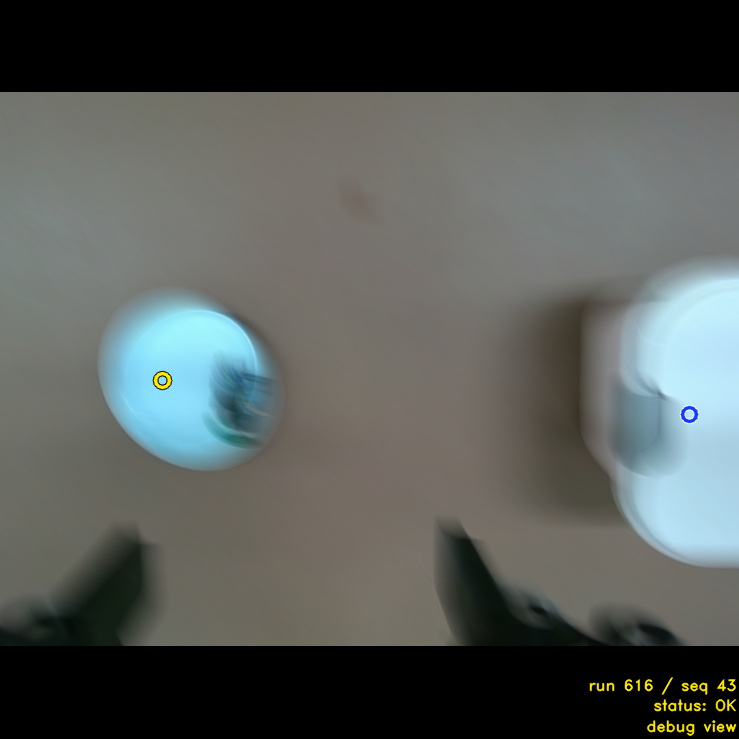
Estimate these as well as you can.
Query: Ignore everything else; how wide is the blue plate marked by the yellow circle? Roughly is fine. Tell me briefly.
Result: About 19 centimeters across.
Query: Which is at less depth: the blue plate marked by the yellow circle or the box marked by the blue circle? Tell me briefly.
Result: That would be the box.
